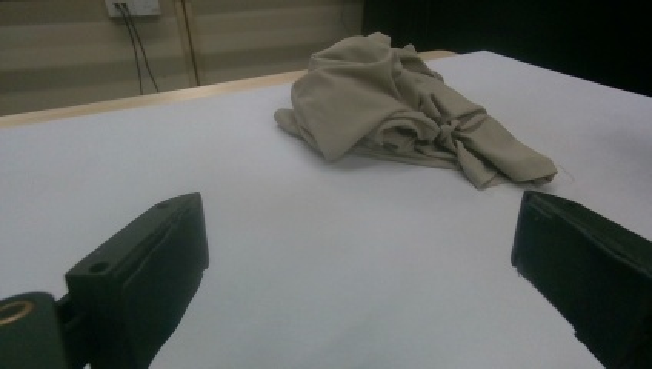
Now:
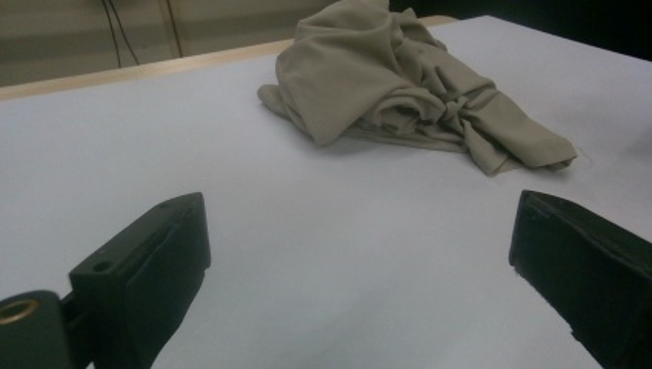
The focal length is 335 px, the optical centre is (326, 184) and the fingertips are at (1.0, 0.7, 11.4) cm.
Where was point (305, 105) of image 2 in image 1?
[316, 126]
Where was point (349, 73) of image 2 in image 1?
[355, 98]
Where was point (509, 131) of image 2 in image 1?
[498, 150]
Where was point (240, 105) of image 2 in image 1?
[257, 126]
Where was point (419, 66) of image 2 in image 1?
[416, 94]
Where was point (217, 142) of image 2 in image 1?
[237, 157]
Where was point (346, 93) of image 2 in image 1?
[352, 115]
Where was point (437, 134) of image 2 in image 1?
[433, 153]
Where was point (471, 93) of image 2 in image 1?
[463, 117]
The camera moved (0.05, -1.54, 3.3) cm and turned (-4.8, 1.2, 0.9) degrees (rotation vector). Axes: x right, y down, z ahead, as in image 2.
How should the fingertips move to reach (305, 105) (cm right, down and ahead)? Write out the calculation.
In image 1: (316, 126)
Lens distortion: small
Corrected for the turn = (316, 126) rotated by (4.8, -1.2, -0.9) degrees = (308, 97)
Parallax in y = 97 - 105 = -8 px, too small to triangulate
Depth ≈ 26.4 cm
Right of the camera = (x - centre x) × depth / focal length = (305 - 326) × 26.4 / 335 = -1.7 cm
Down from the camera = (y - centre y) × depth / focal length = (105 - 184) × 26.4 / 335 = -6.2 cm
From the fingertips = (right, down, depth) - fingertips = (-1.7, -6.2, 26.4) - (1.0, 0.7, 11.4) = (-2.7, -6.9, 15.0) cm
Is that point where the fingertips would close? no
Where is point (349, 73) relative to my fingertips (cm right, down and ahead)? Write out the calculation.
In image 1: (355, 98)
Lens distortion: small
Corrected for the turn = (355, 98) rotated by (4.8, -1.2, -0.9) degrees = (347, 67)
Parallax in y = 67 - 73 = -6 px, too small to triangulate
Depth ≈ 26.0 cm
Right of the camera = (x - centre x) × depth / focal length = (349 - 326) × 26.0 / 335 = 1.8 cm
Down from the camera = (y - centre y) × depth / focal length = (73 - 184) × 26.0 / 335 = -8.6 cm
From the fingertips = (right, down, depth) - fingertips = (1.8, -8.6, 26.0) - (1.0, 0.7, 11.4) = (0.8, -9.3, 14.6) cm
Is that point where the fingertips would close? no
